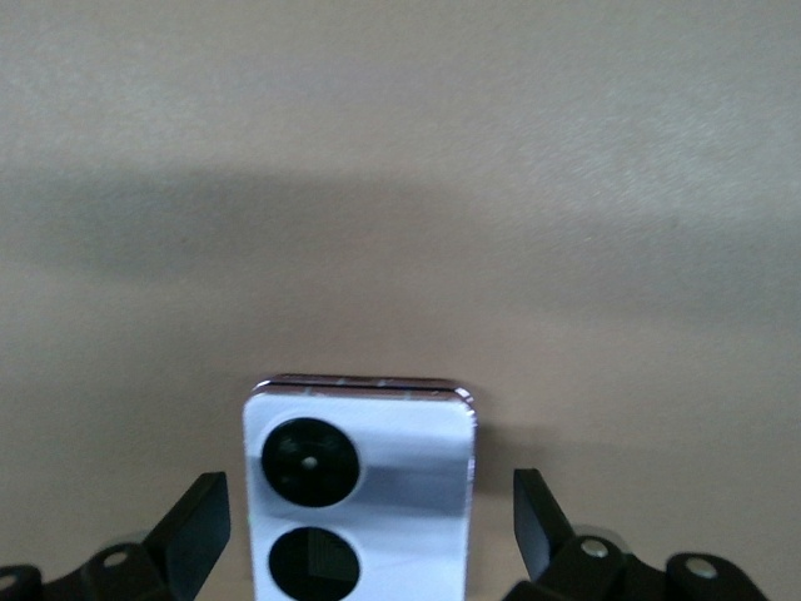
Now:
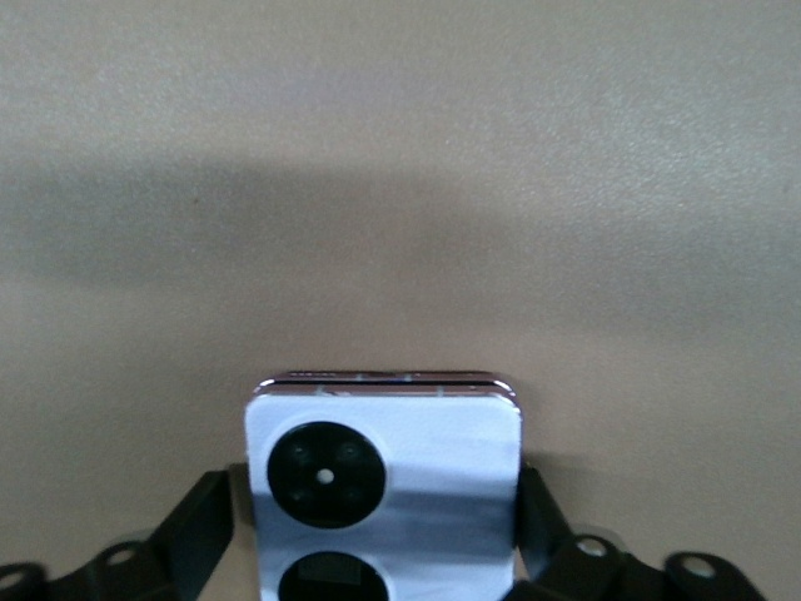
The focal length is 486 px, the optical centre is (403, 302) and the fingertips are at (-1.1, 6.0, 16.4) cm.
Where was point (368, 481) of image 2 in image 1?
[345, 469]
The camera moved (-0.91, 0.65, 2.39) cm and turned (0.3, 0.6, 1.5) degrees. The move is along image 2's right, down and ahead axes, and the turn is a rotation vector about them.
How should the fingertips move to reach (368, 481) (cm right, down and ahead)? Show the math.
Match in image 1: (345, 469)
Lens distortion: small
With the camera's turn undone = (345, 469) rotated by (-0.3, -0.6, -1.5) degrees = (344, 474)
Parallax in x = 344 - 368 = -24 px
Pixels from centre = 344 - 403 = -59 px
Depth = (focal length * move right - pixels from centre * move ahead) / parallax = (486 * (-0.91) - (-59) * 2.39) / (-24) = (-442.26 - (-141.01)) / (-24) = -301.25 / (-24) = 12.6 cm
Right of the camera = (x - centre x) * depth / focal length = (368 - 403) * 12.6 / 486 = -0.9 cm
Down from the camera = (y - centre y) * depth / focal length = (481 - 302) * 12.6 / 486 = 4.6 cm
Offset = (right, down, depth) - fingertips = (-0.9, 4.6, 12.6) - (-1.1, 6.0, 16.4) = (0.2, -1.4, -3.8) cm
Between the fingers? maybe
